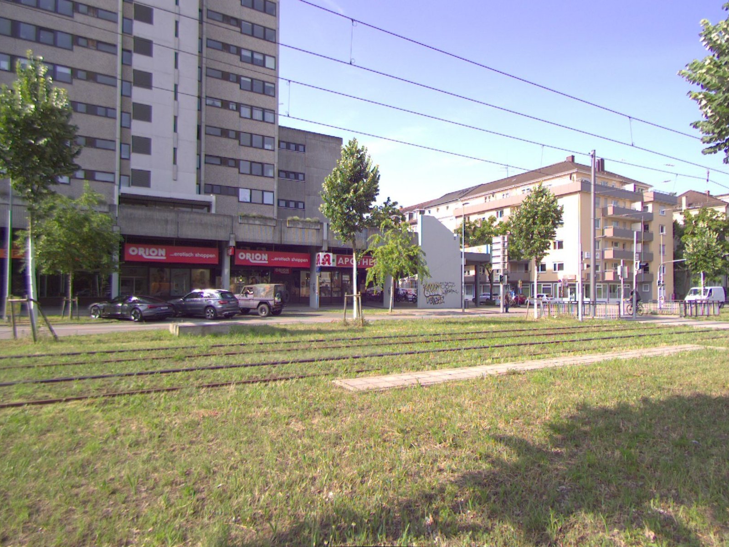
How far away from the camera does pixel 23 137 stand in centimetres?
1109

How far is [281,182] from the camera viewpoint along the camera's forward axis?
184ft

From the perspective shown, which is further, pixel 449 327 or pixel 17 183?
pixel 449 327

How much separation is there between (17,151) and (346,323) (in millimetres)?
10566

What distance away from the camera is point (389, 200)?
165ft

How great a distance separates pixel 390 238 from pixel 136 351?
980 inches

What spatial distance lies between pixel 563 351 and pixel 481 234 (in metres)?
42.7

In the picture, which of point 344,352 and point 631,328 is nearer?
point 344,352

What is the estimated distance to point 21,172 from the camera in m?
11.6

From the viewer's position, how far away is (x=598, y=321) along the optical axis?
18424mm

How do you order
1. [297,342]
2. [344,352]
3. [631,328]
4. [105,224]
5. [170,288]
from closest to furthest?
1. [344,352]
2. [297,342]
3. [631,328]
4. [105,224]
5. [170,288]

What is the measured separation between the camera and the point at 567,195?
191 ft

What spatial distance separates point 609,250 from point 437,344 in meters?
56.2

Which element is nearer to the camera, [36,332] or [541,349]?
[541,349]

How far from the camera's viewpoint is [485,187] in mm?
73137

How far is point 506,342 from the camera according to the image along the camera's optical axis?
1112 cm

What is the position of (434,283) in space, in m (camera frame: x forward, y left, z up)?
(41.66, -6.61, -0.89)

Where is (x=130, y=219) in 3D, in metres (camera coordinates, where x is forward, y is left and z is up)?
(29.43, 15.04, 3.30)

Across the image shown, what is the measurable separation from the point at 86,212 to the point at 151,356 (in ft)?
61.8

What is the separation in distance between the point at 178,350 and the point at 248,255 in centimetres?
2574

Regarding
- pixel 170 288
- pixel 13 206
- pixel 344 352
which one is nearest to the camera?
pixel 344 352

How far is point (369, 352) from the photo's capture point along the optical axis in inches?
364

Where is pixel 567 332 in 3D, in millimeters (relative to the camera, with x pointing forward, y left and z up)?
(13686, -6265, -1746)
